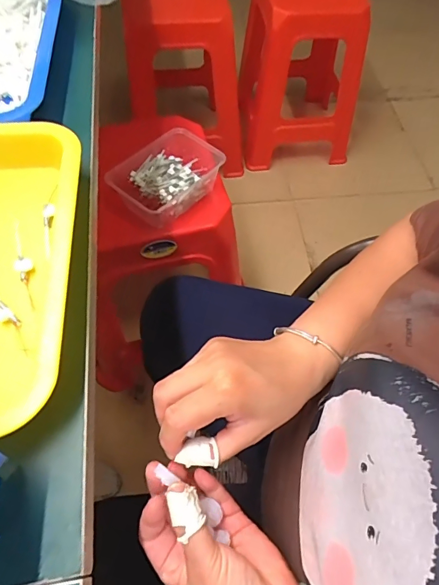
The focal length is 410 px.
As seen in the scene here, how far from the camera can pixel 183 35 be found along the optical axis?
1041 mm

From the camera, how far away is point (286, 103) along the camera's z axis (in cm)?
156.2

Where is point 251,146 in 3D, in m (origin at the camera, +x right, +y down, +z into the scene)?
(0.108, -0.479, 1.371)

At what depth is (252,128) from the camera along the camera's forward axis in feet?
4.306

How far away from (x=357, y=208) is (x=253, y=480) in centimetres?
107.7

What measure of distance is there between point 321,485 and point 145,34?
1.104 meters

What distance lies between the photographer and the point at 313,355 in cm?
32.4

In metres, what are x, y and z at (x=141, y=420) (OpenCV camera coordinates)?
(-0.181, 0.300, 0.970)

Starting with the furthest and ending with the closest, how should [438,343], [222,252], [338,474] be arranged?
[222,252], [338,474], [438,343]

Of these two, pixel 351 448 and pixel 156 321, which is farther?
pixel 156 321

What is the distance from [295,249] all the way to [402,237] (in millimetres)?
859

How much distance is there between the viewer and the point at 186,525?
0.278 meters

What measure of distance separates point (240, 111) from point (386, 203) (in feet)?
1.815

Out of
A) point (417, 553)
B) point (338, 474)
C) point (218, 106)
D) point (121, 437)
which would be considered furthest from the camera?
point (218, 106)

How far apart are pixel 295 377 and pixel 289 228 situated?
1.008 m

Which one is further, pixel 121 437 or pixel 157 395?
pixel 121 437

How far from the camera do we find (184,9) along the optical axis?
42.89 inches

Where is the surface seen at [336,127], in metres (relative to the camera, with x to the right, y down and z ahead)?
(0.365, -0.512, 1.281)

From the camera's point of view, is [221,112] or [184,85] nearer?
[221,112]

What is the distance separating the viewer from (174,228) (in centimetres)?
68.1

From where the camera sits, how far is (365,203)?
52.46 inches

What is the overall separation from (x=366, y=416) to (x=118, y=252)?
20.61 inches

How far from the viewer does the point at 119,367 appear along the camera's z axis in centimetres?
95.2
